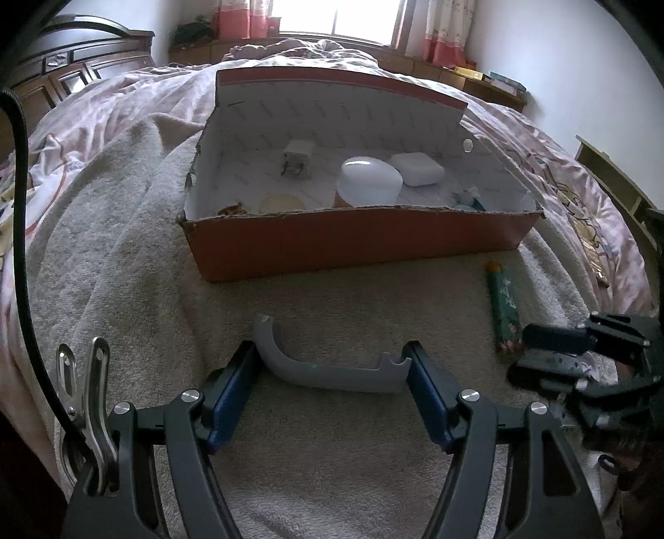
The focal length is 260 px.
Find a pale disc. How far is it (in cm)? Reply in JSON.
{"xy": [282, 203], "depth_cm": 16.5}
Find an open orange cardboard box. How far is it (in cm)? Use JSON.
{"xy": [353, 245], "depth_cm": 14.0}
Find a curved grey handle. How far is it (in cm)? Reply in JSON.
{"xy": [332, 375], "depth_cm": 10.2}
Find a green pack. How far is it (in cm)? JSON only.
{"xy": [504, 307], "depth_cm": 14.8}
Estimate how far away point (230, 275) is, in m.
0.14
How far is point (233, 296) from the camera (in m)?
0.14
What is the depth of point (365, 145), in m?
0.26
